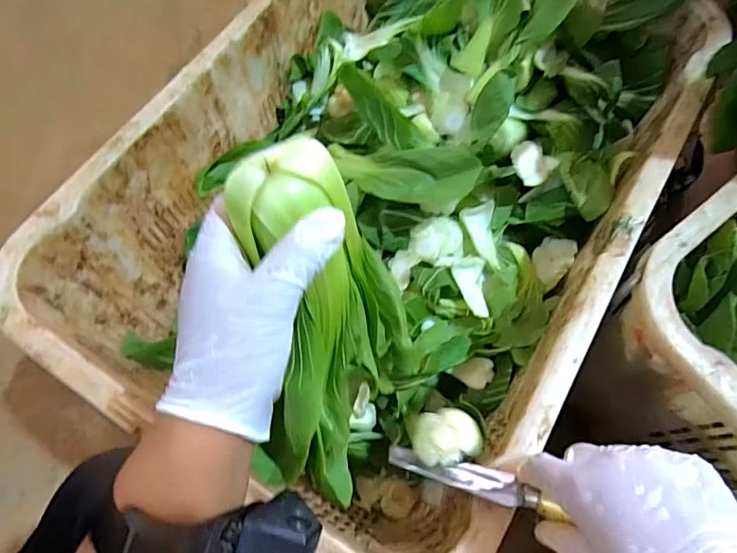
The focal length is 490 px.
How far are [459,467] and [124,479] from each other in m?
0.222

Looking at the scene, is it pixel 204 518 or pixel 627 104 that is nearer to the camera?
pixel 204 518

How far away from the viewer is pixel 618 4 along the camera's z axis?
1.814 ft

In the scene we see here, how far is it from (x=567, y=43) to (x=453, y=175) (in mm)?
205

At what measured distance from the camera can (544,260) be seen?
575 mm

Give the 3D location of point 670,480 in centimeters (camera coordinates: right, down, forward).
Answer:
(15.1, 10.2, 24.4)

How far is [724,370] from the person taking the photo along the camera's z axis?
368 millimetres

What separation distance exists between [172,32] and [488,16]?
0.783 meters

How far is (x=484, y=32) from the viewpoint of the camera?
521 mm

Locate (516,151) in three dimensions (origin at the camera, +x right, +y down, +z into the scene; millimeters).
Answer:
(157, -133, 518)

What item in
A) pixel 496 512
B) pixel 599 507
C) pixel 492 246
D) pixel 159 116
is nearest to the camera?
pixel 599 507

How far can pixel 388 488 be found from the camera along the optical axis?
0.594m

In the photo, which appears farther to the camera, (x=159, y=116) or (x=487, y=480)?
(x=159, y=116)

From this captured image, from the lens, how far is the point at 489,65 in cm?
52.9

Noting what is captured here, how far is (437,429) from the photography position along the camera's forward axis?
0.366 metres

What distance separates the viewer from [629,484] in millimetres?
247

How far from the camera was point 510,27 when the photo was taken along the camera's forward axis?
1.683 ft

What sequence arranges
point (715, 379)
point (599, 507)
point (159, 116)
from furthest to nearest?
point (159, 116)
point (715, 379)
point (599, 507)

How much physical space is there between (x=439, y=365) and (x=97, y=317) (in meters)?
0.370

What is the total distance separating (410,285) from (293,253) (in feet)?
1.086

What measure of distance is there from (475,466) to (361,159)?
0.349 m

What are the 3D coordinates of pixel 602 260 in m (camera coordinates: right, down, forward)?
(0.196, -0.013, 0.409)
